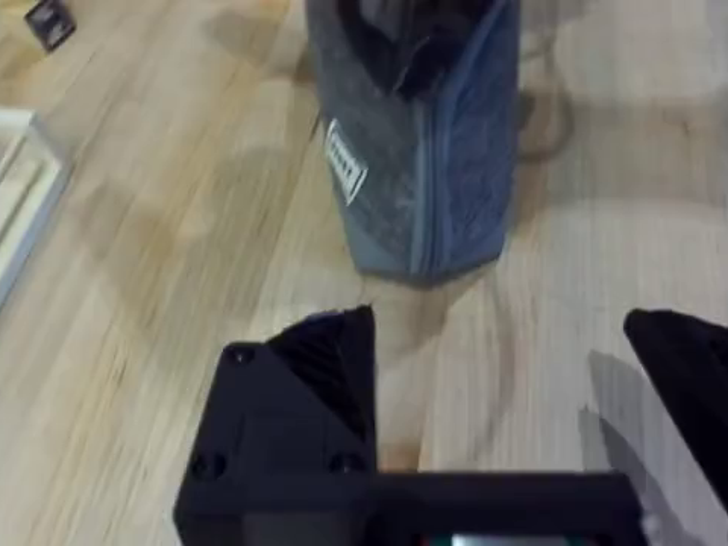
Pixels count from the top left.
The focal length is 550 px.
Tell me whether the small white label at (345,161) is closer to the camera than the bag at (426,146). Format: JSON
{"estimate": false}
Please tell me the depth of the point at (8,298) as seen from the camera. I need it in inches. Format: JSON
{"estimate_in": 12}
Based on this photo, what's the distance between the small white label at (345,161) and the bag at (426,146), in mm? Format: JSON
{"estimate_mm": 52}
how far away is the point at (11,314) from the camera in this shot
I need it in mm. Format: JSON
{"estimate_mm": 289}
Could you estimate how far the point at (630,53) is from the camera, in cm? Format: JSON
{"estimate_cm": 34}
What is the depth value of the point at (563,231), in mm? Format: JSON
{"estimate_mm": 281}
